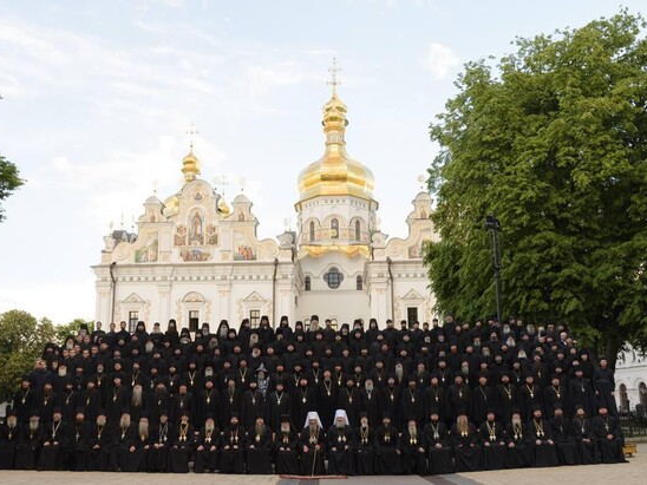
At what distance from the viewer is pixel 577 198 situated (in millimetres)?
19952

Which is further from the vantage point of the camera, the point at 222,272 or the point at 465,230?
the point at 222,272

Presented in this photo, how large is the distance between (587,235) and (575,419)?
26.4ft

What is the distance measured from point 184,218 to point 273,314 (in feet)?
25.8

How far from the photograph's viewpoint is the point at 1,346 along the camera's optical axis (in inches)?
1898

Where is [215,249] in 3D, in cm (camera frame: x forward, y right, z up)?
(4381, -630, -41)

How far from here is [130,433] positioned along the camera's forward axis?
13.5 meters

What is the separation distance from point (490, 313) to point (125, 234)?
121 feet

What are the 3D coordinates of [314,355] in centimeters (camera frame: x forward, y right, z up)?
(1623, -19, -245)

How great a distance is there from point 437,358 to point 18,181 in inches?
393

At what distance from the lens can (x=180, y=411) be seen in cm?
1406

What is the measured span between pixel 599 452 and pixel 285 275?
101ft

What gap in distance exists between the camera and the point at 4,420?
14005 millimetres

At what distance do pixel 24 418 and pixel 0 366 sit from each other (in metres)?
34.1

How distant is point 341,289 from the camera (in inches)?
1844

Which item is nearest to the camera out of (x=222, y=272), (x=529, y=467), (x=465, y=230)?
(x=529, y=467)

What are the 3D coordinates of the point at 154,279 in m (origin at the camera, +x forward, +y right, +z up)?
(43.54, -9.80, -2.12)

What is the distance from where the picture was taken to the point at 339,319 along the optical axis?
45.9 m

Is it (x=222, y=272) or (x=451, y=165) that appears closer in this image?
(x=451, y=165)

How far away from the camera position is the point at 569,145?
19662 millimetres

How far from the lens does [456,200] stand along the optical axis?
2269cm

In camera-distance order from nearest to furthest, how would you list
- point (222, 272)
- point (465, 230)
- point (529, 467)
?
point (529, 467) → point (465, 230) → point (222, 272)

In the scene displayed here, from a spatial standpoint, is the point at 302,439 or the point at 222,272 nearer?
the point at 302,439
